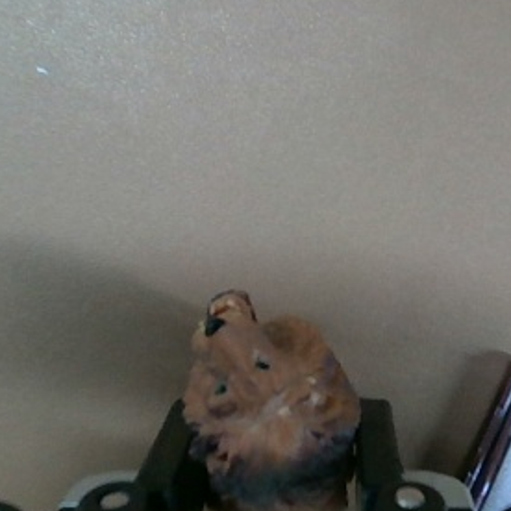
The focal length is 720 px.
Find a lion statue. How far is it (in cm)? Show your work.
Pixel: (267, 398)
Endpoints: (189, 449), (352, 449)
Span in the image = 352 - 189 = 163 px
True span ~ 3.0 cm
Distance = focal length * true span / span in the image = 720 * 3.0 / 163 = 13.3 cm
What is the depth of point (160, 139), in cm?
18.4
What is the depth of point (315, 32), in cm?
18.9
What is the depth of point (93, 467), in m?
0.185
